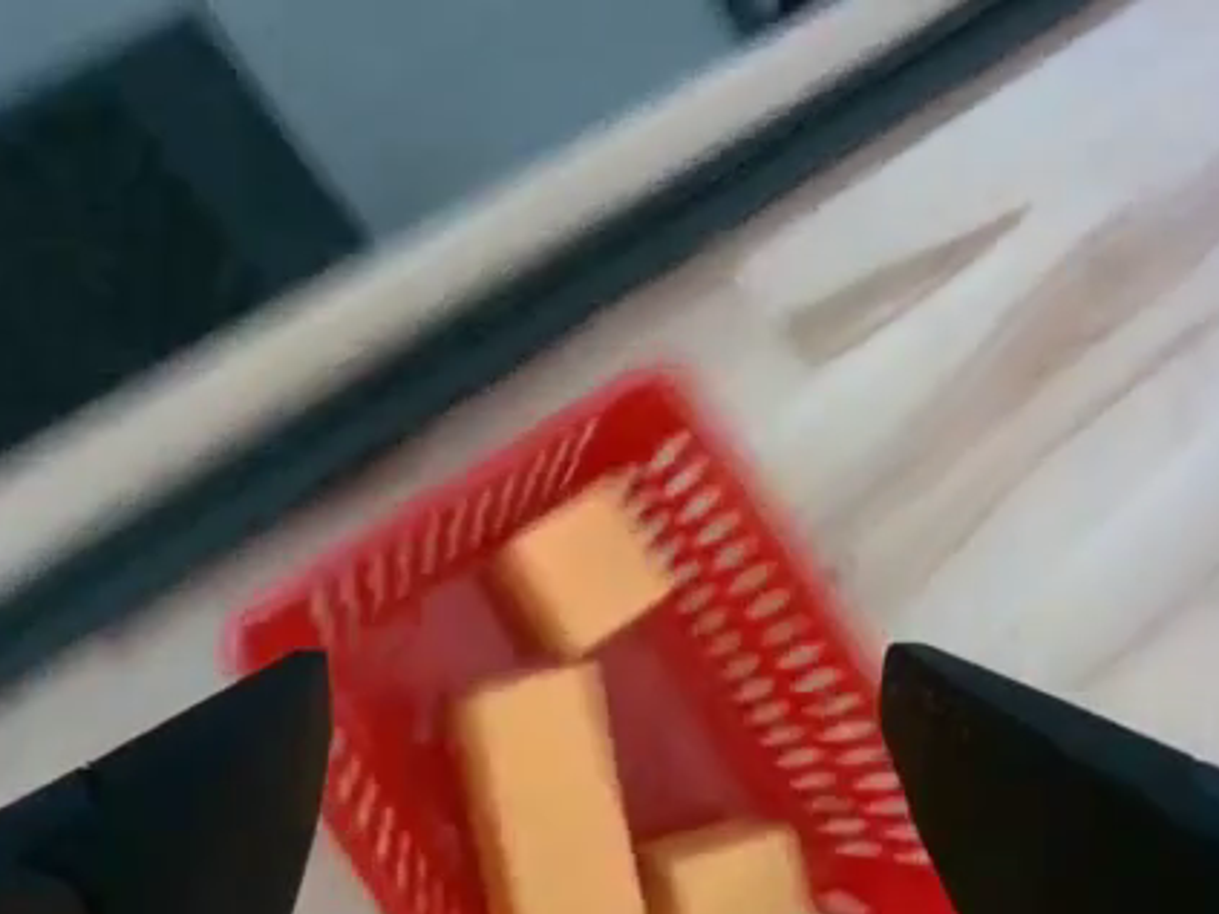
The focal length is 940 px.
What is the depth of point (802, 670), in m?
0.22
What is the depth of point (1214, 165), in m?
0.32
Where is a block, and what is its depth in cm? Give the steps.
Location: (554, 849)
Edge pixels: (475, 832), (622, 803)
Size in pixels = sqrt((622 - 475)**2 + (832 - 803)**2) = 150 px
Actual size ~ 3.3 cm
Distance = focal length * actual size / size in pixels = 940 * 3.3 / 150 = 20.7 cm
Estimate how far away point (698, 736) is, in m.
0.25
